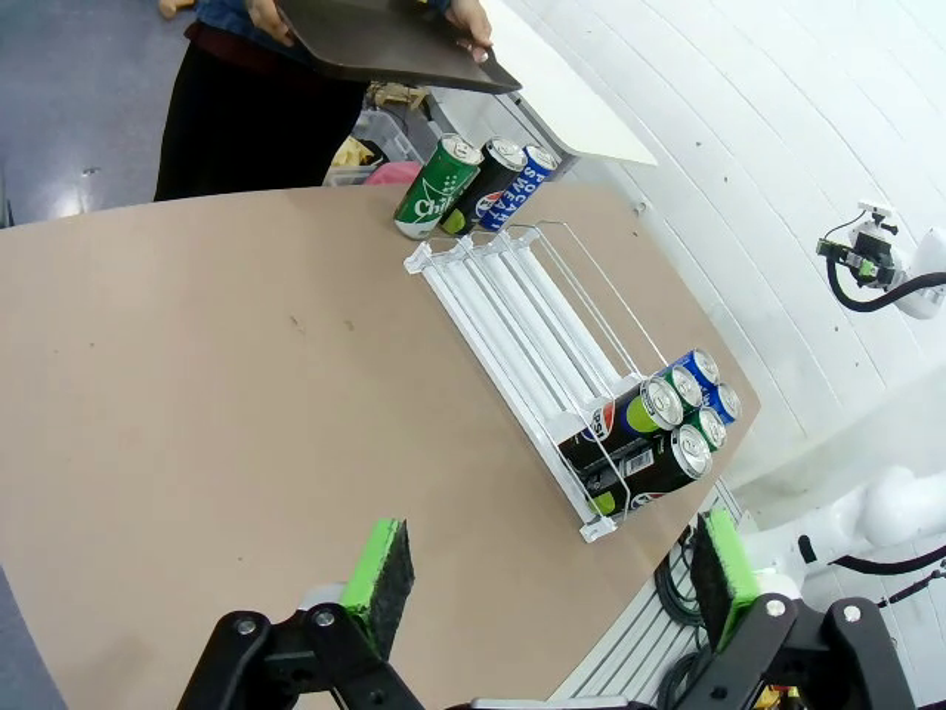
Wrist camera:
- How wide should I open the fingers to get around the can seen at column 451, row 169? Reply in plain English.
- The true width of the can seen at column 451, row 169 is 4.9 cm.
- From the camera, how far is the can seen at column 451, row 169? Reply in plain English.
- Relative to the camera, the can seen at column 451, row 169 sits at a depth of 55.2 cm.
